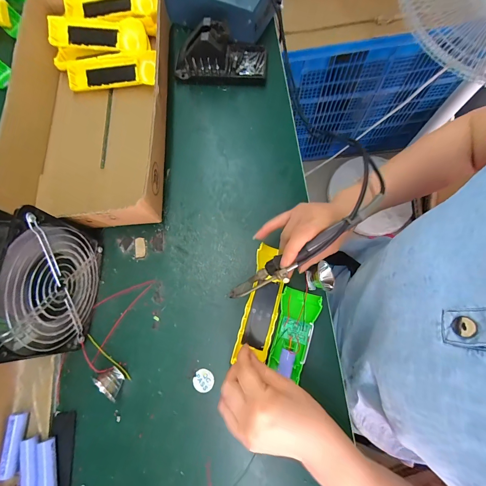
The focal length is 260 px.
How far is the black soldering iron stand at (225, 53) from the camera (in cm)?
44.4
